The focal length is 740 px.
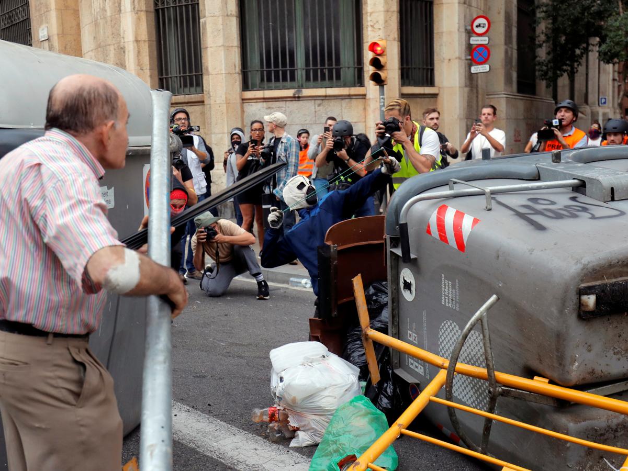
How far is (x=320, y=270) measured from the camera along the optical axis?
3.97m

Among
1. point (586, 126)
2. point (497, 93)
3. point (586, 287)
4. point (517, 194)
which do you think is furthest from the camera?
point (586, 126)

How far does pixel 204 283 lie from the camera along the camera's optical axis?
7462 millimetres

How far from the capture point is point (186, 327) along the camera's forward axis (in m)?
6.17

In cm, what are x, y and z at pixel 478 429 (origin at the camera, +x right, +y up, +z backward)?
(68, -80, -304)

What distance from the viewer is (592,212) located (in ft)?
9.50

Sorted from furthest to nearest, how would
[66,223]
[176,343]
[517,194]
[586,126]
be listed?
[586,126], [176,343], [517,194], [66,223]

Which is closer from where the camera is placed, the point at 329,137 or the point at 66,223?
the point at 66,223

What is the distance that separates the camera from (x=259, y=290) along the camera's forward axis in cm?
736

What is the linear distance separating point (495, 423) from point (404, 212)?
994 mm

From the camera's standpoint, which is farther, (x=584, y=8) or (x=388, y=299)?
(x=584, y=8)

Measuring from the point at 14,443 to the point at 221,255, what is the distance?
5439 millimetres

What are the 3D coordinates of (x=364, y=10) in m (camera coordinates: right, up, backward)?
(0.94, 4.18, -13.69)

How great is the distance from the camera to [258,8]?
45.7ft

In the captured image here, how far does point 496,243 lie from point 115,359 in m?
1.75

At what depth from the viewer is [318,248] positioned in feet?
13.1

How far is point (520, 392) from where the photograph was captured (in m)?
2.67

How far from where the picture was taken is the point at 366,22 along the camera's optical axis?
44.8ft

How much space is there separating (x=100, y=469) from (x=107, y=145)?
0.90 m

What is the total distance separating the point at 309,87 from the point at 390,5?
210 centimetres

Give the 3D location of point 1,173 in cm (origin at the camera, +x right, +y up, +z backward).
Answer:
(-81, 16, -190)

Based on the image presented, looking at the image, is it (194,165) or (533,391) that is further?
(194,165)

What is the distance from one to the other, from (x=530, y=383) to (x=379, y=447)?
0.58 metres
